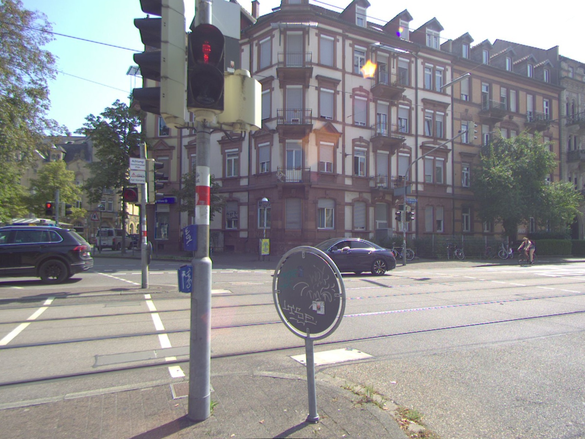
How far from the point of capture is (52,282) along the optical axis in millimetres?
11488

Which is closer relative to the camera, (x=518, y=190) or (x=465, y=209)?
(x=518, y=190)

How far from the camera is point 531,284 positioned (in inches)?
446

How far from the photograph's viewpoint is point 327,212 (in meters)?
25.6

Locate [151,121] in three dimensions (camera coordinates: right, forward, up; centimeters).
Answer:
(-112, 284, 74)

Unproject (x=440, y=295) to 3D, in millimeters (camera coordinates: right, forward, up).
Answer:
(3790, 9285, -1863)

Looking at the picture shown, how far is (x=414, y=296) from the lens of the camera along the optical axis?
9060 millimetres

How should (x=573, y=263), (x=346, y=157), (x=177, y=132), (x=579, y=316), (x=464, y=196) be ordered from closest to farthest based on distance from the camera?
(x=177, y=132) < (x=579, y=316) < (x=573, y=263) < (x=346, y=157) < (x=464, y=196)

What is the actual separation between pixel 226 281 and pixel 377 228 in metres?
15.9

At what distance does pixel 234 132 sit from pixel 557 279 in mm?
14201

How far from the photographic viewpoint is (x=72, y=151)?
60723mm

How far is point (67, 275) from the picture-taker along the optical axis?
10532 mm

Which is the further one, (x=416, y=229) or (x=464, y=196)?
(x=464, y=196)

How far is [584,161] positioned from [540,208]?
703 inches

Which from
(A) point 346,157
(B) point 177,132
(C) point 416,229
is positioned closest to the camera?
(B) point 177,132

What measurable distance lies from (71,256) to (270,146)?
16084 mm

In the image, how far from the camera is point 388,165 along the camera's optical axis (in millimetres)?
27528

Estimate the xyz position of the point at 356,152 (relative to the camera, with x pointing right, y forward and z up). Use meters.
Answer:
(4.68, 26.62, 4.77)

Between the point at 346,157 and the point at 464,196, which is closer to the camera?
the point at 346,157

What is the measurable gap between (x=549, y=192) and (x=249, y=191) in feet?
68.8

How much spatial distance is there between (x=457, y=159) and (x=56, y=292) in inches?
1192

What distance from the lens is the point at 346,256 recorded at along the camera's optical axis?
1338 cm

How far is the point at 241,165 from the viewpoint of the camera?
87.0 feet
